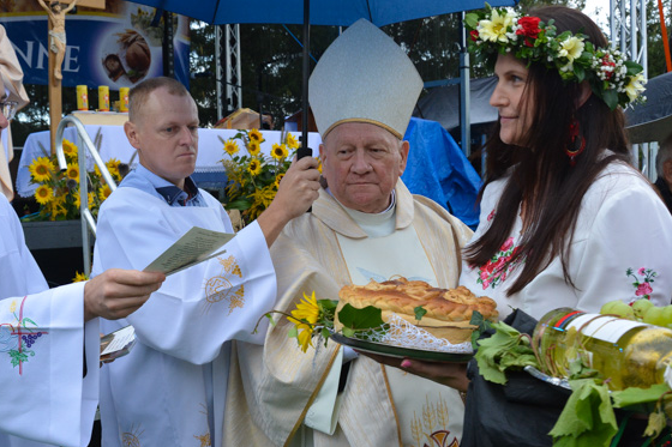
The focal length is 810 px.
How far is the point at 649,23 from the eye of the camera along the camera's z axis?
3100 cm

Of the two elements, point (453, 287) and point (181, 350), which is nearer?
point (181, 350)

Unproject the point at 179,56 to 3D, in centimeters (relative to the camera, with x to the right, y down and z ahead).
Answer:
(-222, -236, 1142)

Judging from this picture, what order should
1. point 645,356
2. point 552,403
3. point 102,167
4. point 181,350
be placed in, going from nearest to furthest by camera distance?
point 645,356
point 552,403
point 181,350
point 102,167

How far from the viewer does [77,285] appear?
7.06ft

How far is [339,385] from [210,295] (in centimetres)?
51

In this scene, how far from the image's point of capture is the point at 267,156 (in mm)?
5138

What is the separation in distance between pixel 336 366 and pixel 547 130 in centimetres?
100

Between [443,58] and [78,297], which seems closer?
[78,297]

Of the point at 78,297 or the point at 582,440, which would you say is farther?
the point at 78,297

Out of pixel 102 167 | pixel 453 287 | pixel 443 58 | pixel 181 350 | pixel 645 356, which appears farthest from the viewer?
pixel 443 58

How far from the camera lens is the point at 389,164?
305cm

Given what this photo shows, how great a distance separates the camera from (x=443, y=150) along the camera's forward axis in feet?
23.7

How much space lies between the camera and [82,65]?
1060 cm

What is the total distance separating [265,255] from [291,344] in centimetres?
31

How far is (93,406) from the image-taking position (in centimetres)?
226

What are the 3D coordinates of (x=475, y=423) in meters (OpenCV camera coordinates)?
(0.30, 0.44, 1.78)

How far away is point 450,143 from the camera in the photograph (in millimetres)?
7261

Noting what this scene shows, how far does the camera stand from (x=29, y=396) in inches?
82.9

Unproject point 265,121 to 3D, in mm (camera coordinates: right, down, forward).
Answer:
(-778, -1126, 8948)

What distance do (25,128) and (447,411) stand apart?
11297mm

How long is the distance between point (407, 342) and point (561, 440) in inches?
25.7

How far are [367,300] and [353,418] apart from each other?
2.08 ft
